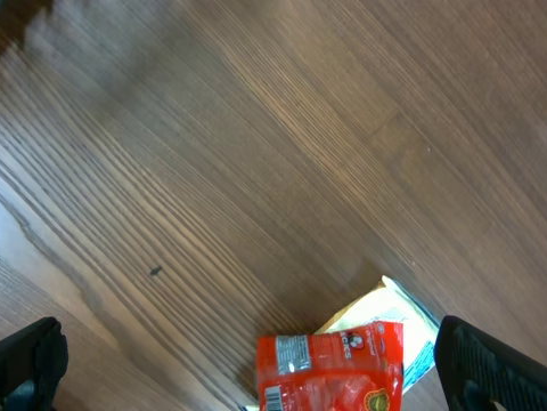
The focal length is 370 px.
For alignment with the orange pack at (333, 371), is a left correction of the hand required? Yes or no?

No.

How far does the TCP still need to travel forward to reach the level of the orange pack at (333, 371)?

Approximately 16.7 centimetres.

